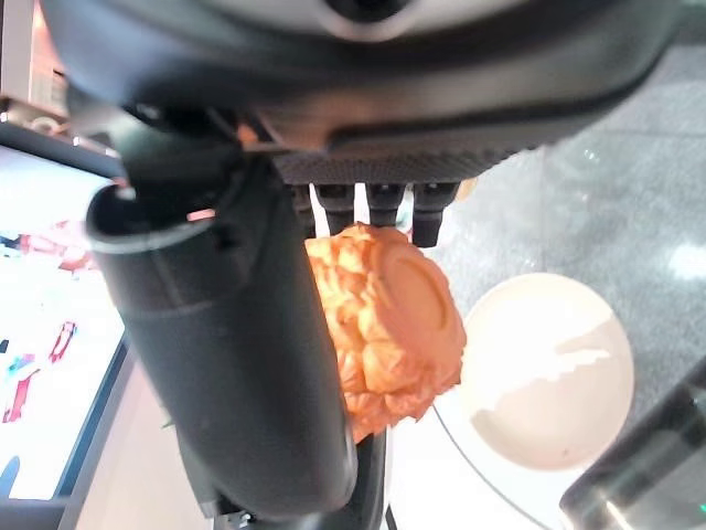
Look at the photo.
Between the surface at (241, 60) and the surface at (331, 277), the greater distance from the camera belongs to the surface at (331, 277).
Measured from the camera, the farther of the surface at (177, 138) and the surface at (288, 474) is the surface at (288, 474).
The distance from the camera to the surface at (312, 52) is 41 millimetres.
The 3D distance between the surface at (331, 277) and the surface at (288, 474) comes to 57 millimetres.
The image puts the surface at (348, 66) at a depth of 43 millimetres.
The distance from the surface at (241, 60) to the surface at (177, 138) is 13 millimetres.
